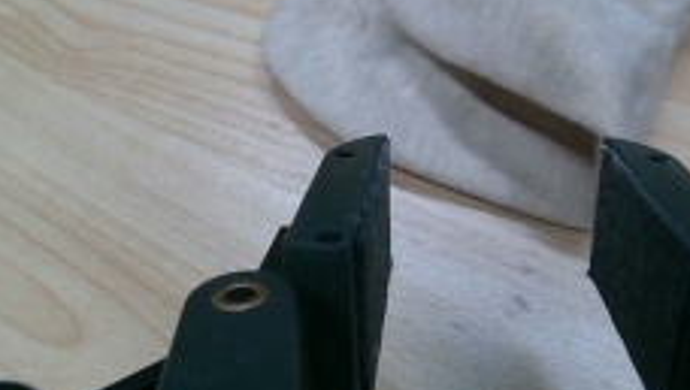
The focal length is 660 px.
Prompt: Say the depth of point 62,325.
A: 584 millimetres
B: 140 millimetres
C: 285 millimetres
D: 68 millimetres
Response: B

Prompt: Roughly how far is point 110,10 from point 180,267 in the actual scene?
A: 129 millimetres
B: 84 millimetres
C: 55 millimetres
Response: B

Prompt: Tell me how far it is between point 149,315 and point 267,170.
A: 75 millimetres
B: 40 millimetres
C: 21 millimetres
Response: B

